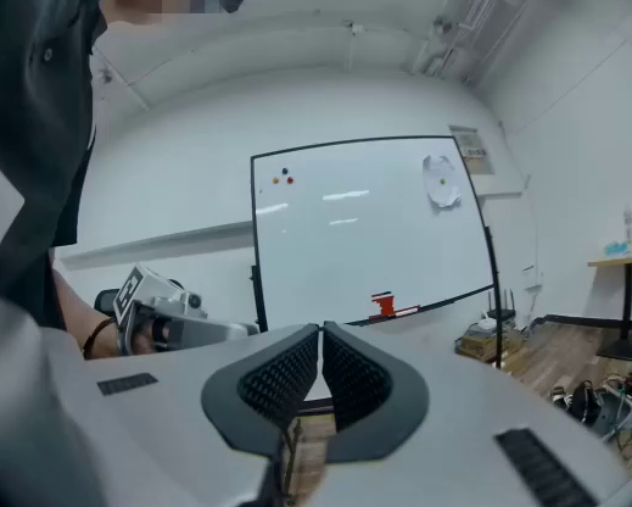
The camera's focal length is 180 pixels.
[request] 600 mm: is the paper at <443, 184> farther than that from the camera? Return a boolean.
[reply] true
[request] What's farther from the viewpoint: the spot at <231, 98> or the spot at <252, 176>?
[reply] spot at <231, 98>
[request] Distance, the spot at <362, 273> to the paper at <443, 184> (millimeters)? Leave out the unit.
[reply] 660
[request] Is the spot at <362, 273> less than 400 mm away from where the picture was taken? Return a boolean.
[reply] false
